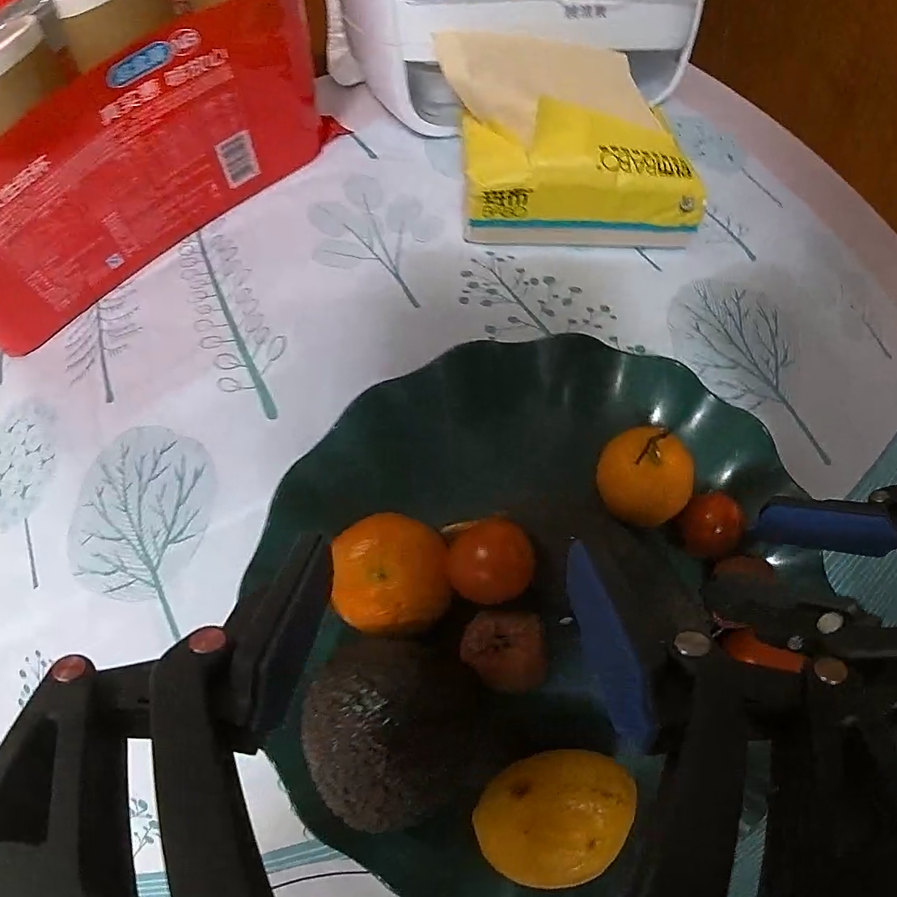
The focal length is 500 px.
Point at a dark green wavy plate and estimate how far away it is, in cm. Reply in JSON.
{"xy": [528, 374], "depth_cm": 20.8}
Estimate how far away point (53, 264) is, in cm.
21.6
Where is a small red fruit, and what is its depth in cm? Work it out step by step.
Location: (492, 560)
Opposite edges: (447, 573), (534, 550)
Size in pixels = √((534 − 447)² + (573 − 550)²) = 90 px
Actual size ≈ 2.9 cm
Depth = focal length × actual size / size in pixels = 500 × 2.9 / 90 = 16.1 cm
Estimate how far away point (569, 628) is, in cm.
17.5
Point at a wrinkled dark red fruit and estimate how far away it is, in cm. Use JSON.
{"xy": [504, 653], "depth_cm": 14.9}
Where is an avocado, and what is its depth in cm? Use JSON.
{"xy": [382, 738], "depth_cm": 11.7}
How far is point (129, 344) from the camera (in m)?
0.249
